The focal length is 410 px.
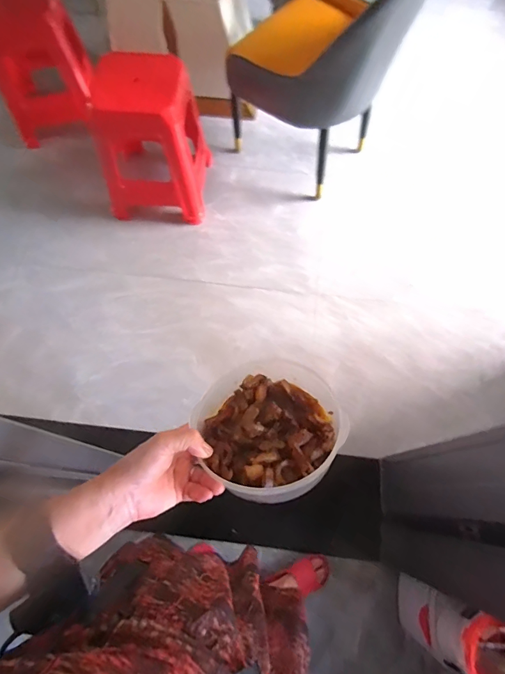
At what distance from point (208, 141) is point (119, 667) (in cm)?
189.8

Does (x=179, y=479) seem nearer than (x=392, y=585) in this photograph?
Yes

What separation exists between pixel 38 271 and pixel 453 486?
5.265 feet

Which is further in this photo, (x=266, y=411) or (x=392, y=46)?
(x=392, y=46)

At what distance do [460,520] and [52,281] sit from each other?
1.562 meters

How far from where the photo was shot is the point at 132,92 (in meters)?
1.432

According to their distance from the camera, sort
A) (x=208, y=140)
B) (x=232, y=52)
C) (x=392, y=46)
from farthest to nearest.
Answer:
(x=208, y=140) > (x=232, y=52) > (x=392, y=46)

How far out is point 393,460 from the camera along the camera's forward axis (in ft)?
4.146

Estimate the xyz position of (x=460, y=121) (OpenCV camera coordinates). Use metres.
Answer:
(1.095, -1.132, 2.138)

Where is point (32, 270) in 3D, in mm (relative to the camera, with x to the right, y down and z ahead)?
(-881, -268, 1630)

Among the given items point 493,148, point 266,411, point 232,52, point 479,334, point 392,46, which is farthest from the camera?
point 493,148

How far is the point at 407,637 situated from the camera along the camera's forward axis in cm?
122.4

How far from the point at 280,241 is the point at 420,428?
0.909 m

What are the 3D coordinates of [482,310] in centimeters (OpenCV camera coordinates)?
(93.9, -10.8, 165.6)

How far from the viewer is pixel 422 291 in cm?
169.6

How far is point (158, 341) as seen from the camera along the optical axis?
1555 millimetres

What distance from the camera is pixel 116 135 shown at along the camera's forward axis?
1.456 meters

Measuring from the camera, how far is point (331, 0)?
4.861ft

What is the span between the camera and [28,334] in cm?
152.4

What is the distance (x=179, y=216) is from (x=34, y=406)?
97.8 cm

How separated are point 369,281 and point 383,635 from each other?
1245 millimetres

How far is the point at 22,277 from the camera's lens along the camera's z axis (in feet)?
5.325

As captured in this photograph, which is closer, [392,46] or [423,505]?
[423,505]
